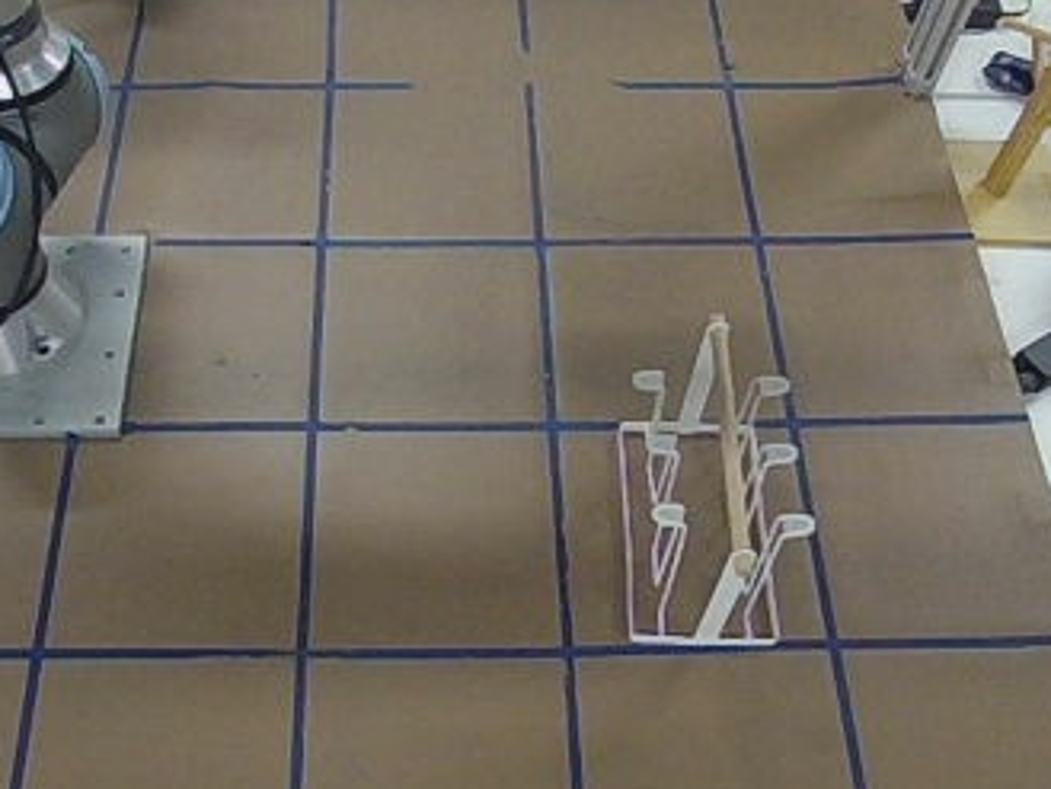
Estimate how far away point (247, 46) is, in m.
1.451
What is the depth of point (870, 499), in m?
1.138
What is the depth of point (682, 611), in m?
1.076
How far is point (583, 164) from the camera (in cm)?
135.3
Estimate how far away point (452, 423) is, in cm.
118.5
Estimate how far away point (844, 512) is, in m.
1.128
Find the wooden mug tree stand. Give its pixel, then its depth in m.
(1014, 186), 1.410 m
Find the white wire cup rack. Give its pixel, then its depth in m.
(704, 535), 1.115 m
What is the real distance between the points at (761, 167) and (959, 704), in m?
0.644
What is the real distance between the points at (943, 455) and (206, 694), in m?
0.744
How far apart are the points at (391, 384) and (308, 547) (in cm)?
20.1
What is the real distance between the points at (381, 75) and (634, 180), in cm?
34.1
